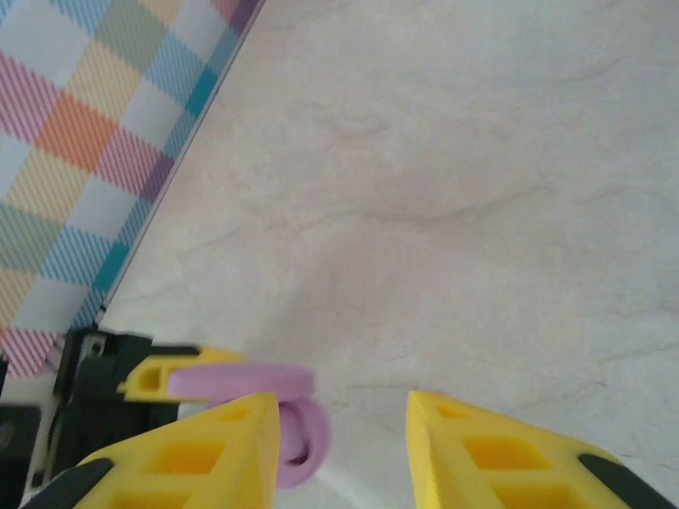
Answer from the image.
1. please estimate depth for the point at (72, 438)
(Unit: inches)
It's 7.3 inches away.
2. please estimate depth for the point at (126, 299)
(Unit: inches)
It's 25.0 inches away.
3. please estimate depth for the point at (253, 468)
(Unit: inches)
It's 2.7 inches away.
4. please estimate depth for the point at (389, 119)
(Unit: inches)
It's 20.2 inches away.
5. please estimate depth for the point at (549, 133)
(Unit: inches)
It's 16.6 inches away.
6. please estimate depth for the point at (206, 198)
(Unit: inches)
It's 24.4 inches away.
